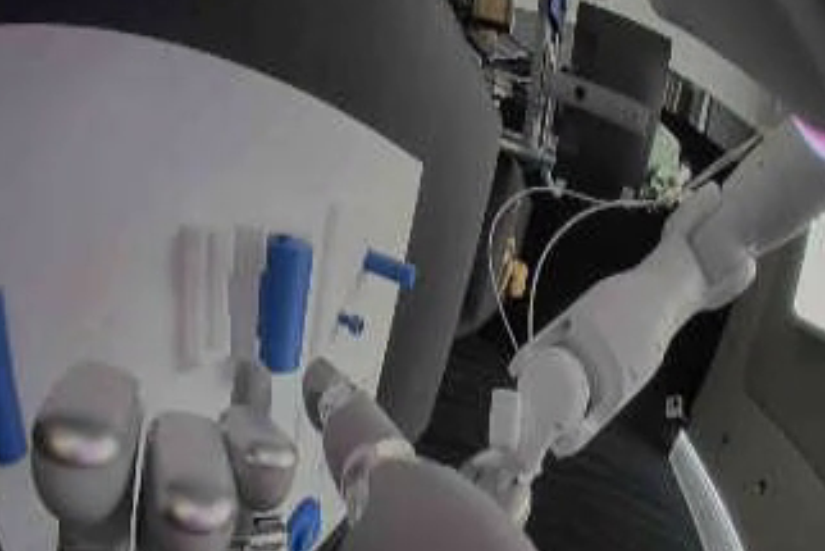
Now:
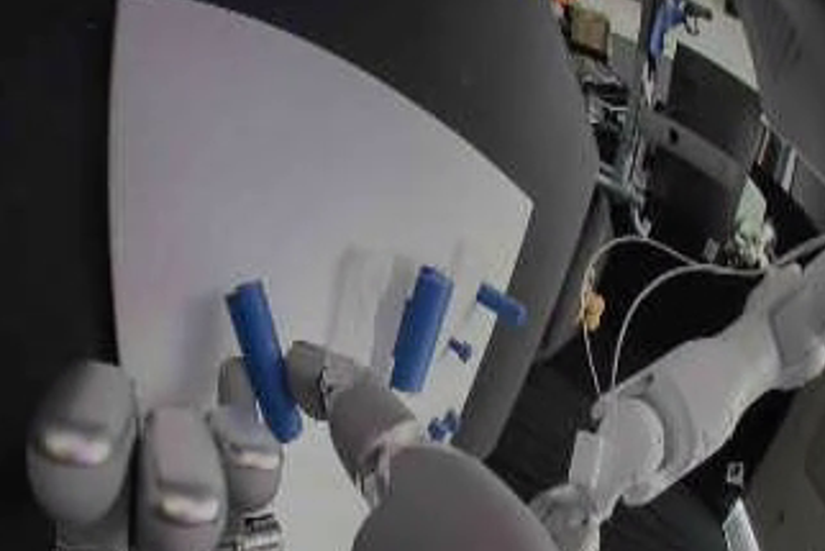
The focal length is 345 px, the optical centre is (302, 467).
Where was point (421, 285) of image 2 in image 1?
[275, 255]
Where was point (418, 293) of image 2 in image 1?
[273, 264]
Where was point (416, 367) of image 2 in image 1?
[287, 342]
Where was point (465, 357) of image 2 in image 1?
[358, 331]
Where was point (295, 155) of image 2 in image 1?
[102, 139]
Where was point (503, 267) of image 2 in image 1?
[399, 236]
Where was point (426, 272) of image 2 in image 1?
[280, 241]
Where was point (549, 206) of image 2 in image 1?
[439, 166]
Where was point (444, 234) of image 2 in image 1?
[307, 199]
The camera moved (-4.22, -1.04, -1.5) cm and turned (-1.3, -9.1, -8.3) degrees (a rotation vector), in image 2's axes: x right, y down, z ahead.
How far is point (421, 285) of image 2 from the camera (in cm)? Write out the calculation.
In image 1: (275, 255)
Lens distortion: too large to triangulate
Estimated depth ≈ 17.9 cm
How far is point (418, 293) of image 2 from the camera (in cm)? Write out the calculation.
In image 1: (273, 264)
Lens distortion: too large to triangulate
Estimated depth ≈ 18.3 cm
